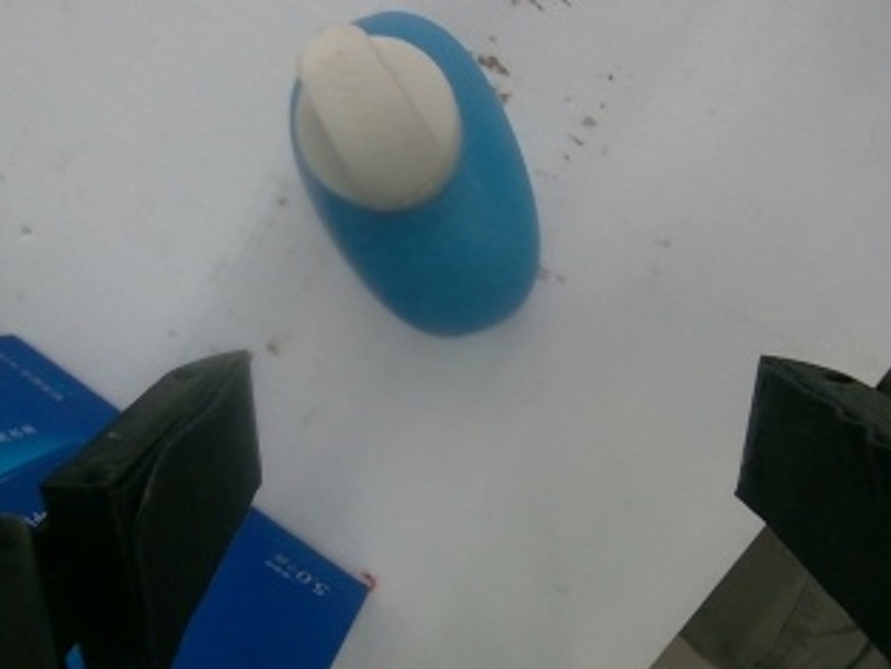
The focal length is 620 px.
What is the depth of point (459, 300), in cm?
15.4
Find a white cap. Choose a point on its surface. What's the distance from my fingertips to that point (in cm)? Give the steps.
Where the fingertips would meet: pixel (492, 377), depth ~ 11.2 cm
White cap: pixel (380, 118), depth ~ 11.9 cm
Ahead = object depth - fingertip depth = 11.9 - 11.2 = 0.7 cm
Right of the fingertips ~ -2.1 cm
Down from the fingertips ~ -5.0 cm
Total distance = sqrt(ahead**2 + right**2 + down**2) = sqrt(0.7**2 + (-2.1)**2 + (-5.0)**2) = 5.5 cm
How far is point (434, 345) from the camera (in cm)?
31.5
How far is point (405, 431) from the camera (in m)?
0.320
